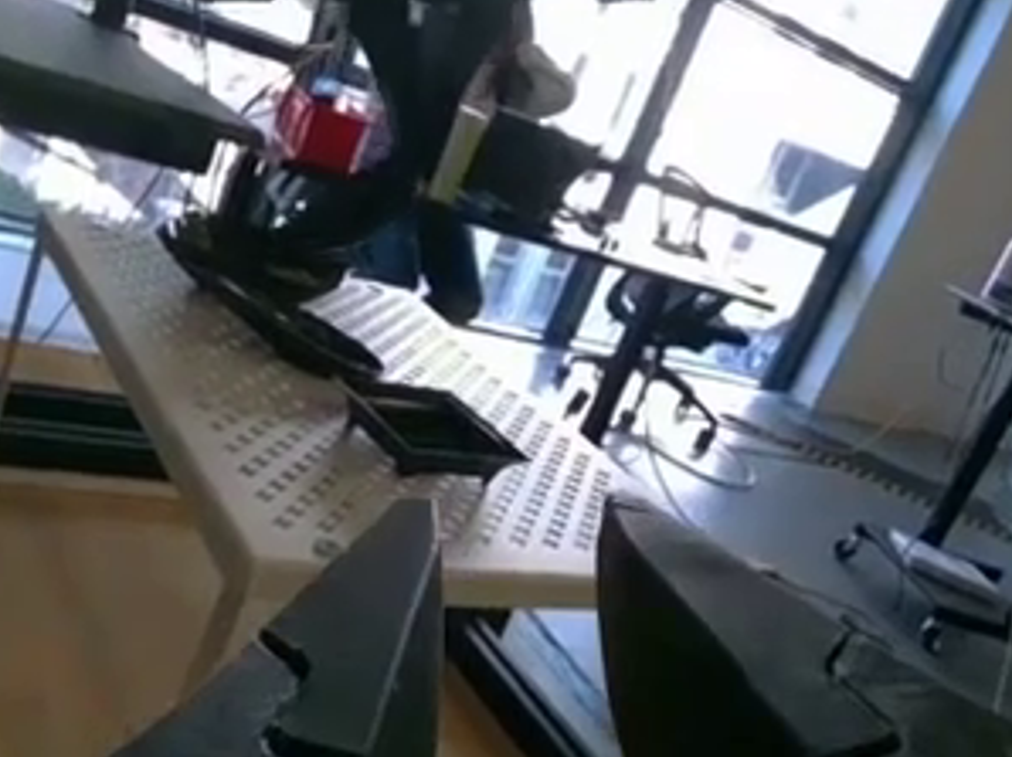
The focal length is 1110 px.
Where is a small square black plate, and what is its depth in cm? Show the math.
Location: (439, 439)
Edge pixels: (353, 422), (514, 445)
Size in pixels = √((514 − 353)² + (445 − 422)²) = 163 px
Physical size ≈ 6.6 cm
Distance from the camera = focal length × physical size ÷ size in pixels = 1110 × 6.6 ÷ 163 = 44.9 cm
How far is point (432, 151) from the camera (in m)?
0.471
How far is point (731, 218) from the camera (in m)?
4.601
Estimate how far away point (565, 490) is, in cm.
46.2
